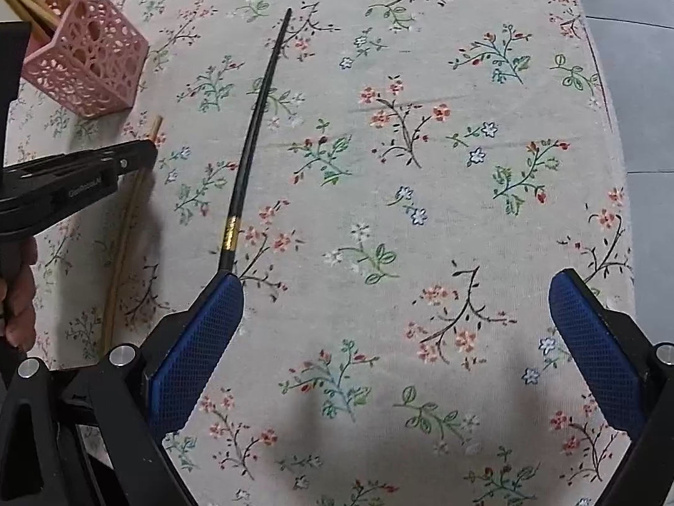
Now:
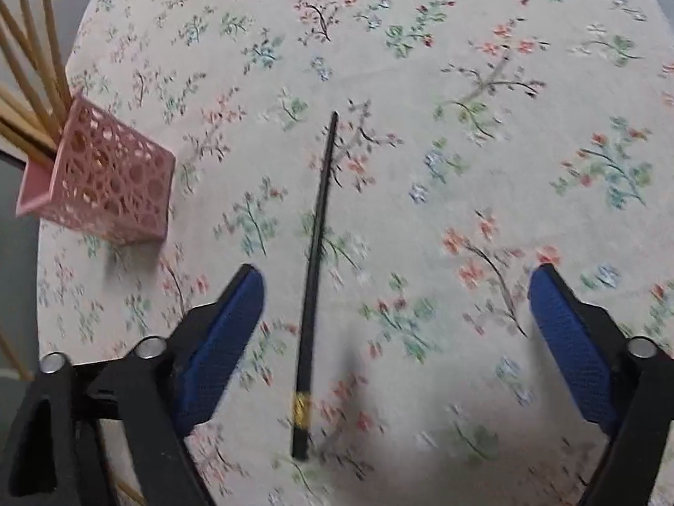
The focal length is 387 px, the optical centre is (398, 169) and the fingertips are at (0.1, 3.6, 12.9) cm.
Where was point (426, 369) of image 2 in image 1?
[338, 190]
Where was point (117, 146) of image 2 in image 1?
[109, 21]
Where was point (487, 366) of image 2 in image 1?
[388, 189]
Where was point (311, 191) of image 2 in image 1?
[262, 63]
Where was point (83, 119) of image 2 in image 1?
out of view
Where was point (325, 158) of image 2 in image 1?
[277, 39]
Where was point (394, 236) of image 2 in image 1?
[323, 91]
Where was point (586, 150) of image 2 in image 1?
[478, 42]
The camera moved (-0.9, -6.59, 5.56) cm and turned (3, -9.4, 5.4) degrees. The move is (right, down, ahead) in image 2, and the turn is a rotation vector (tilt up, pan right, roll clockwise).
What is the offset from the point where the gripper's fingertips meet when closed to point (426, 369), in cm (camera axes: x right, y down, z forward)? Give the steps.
In image 1: (338, 190)
Lens distortion: too large to triangulate
Estimated depth ≈ 15.9 cm
Right of the camera ≈ 1.3 cm
Down from the camera ≈ 9.1 cm
From the fingertips = (right, down, depth) - fingertips = (1.3, 9.1, 15.9) - (0.1, 3.6, 12.9) = (1.2, 5.5, 3.0) cm
Between the fingers? no
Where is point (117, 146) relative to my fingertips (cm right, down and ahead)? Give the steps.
In image 1: (109, 21)
Lens distortion: too large to triangulate
Estimated depth ≈ 20.5 cm
Right of the camera ≈ -18.5 cm
Down from the camera ≈ -1.5 cm
From the fingertips = (right, down, depth) - fingertips = (-18.5, -1.5, 20.5) - (0.1, 3.6, 12.9) = (-18.6, -5.1, 7.6) cm
Between the fingers? no
